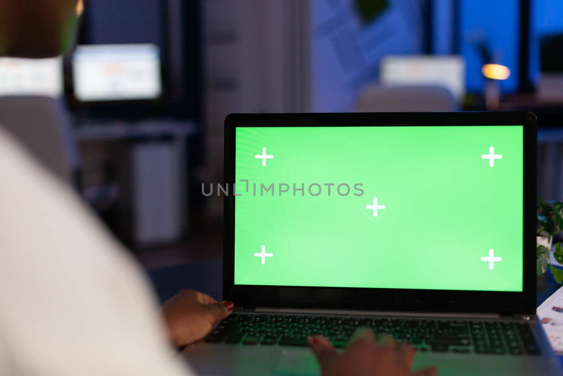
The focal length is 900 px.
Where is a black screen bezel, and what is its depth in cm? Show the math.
Pixel: (385, 294)
Endpoints: (225, 220), (533, 231)
Size in pixels = √((533 − 225)² + (231 − 220)²) = 308 px
Physical size ≈ 39.9 cm
Distance = focal length × physical size / size in pixels = 900 × 39.9 / 308 = 116.6 cm
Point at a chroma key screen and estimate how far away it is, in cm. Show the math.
Pixel: (379, 207)
Endpoints: (235, 204), (520, 209)
Size in pixels = √((520 − 235)² + (209 − 204)²) = 285 px
Physical size ≈ 37.2 cm
Distance = focal length × physical size / size in pixels = 900 × 37.2 / 285 = 117.5 cm
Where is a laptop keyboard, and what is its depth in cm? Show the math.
Pixel: (381, 327)
Endpoints: (216, 327), (534, 340)
Size in pixels = √((534 − 216)² + (340 − 327)²) = 318 px
Physical size ≈ 38.4 cm
Distance = focal length × physical size / size in pixels = 900 × 38.4 / 318 = 108.7 cm
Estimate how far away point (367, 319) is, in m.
1.131
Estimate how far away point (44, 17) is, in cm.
94.6
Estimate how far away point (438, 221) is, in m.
1.160
